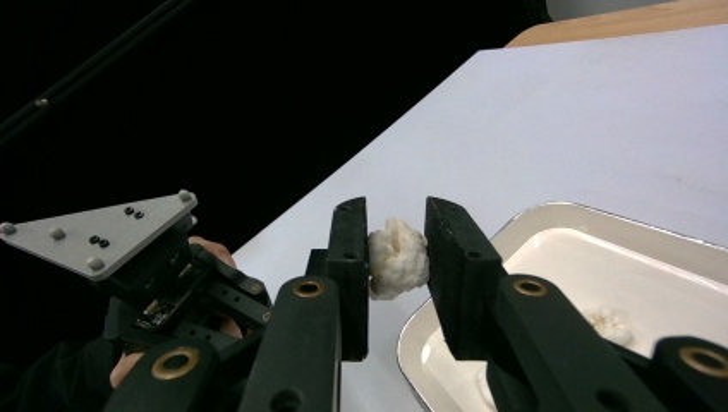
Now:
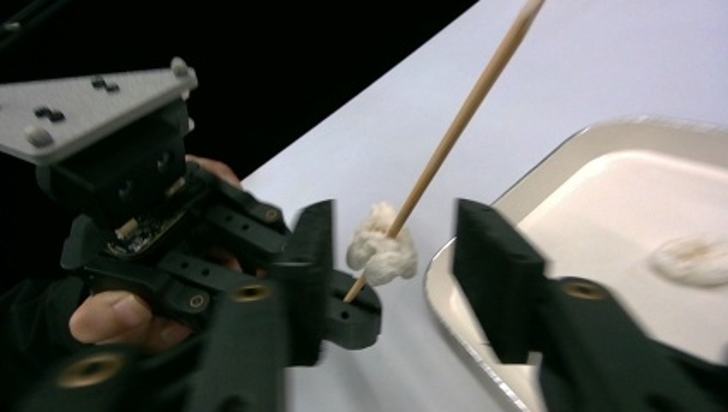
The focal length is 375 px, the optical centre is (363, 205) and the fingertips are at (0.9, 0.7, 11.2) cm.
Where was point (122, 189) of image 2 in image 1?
[148, 284]
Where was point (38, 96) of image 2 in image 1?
[89, 225]
